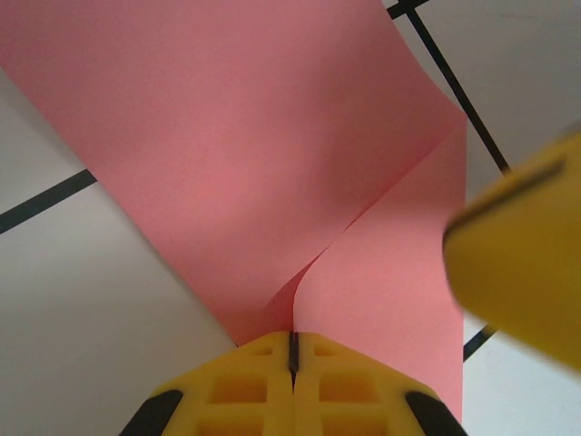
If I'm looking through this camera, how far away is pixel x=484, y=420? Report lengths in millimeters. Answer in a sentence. The distance between the lens and pixel x=484, y=420 is 108 mm.
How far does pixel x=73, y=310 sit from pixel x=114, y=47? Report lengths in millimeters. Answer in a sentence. The estimated distance from pixel x=73, y=310 to pixel x=114, y=47 is 66 mm.
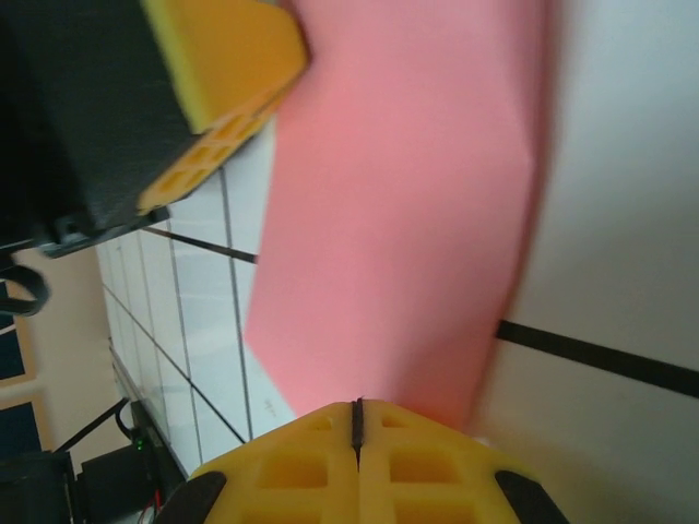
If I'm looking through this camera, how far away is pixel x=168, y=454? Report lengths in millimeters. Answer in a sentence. The distance between the lens and pixel x=168, y=454 is 394 mm.
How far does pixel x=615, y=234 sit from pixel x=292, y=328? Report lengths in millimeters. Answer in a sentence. The estimated distance from pixel x=615, y=234 to pixel x=292, y=328 is 112 mm.
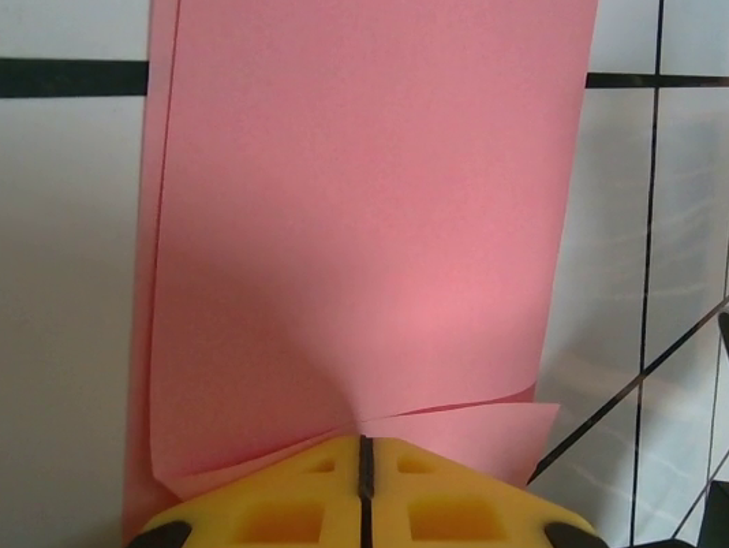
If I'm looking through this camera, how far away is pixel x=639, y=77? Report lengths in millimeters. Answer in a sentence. The distance between the lens and pixel x=639, y=77 is 157 mm.
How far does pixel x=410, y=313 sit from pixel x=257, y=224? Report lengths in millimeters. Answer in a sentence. The estimated distance from pixel x=410, y=313 to pixel x=257, y=224 is 37 mm.
